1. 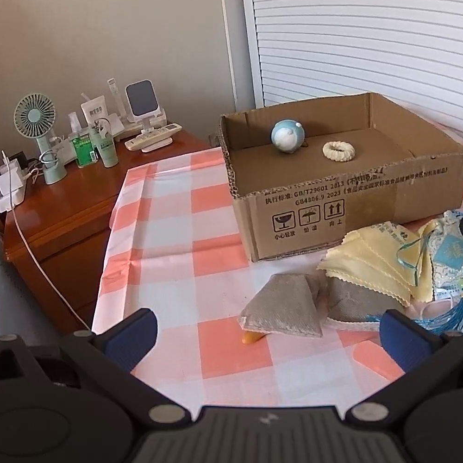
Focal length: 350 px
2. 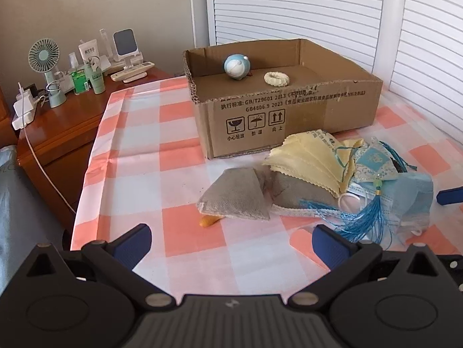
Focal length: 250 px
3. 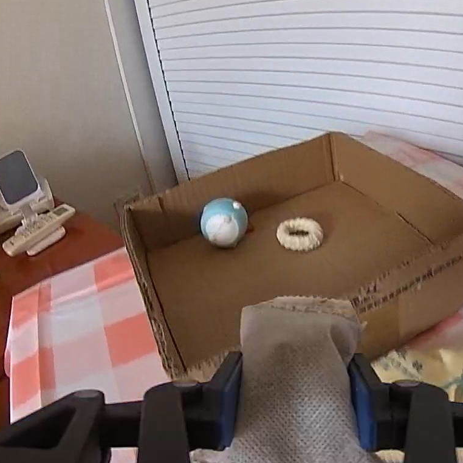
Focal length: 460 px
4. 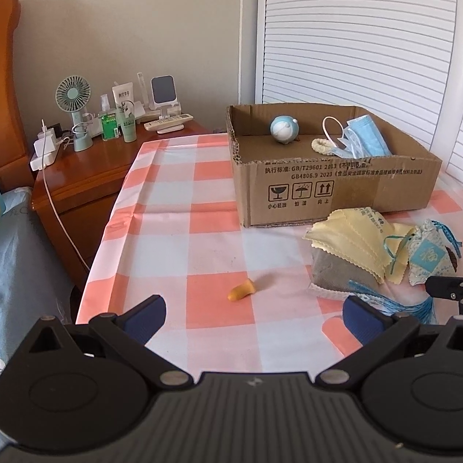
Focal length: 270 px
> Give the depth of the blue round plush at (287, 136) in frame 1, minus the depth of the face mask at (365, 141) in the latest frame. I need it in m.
0.124 m
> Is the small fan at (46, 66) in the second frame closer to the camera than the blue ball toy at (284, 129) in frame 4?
No
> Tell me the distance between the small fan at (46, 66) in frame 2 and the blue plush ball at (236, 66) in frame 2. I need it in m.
0.560 m
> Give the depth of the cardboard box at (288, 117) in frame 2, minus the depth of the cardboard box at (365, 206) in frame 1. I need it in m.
-0.042 m
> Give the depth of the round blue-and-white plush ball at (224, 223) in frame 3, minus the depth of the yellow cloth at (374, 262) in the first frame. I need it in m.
0.132 m
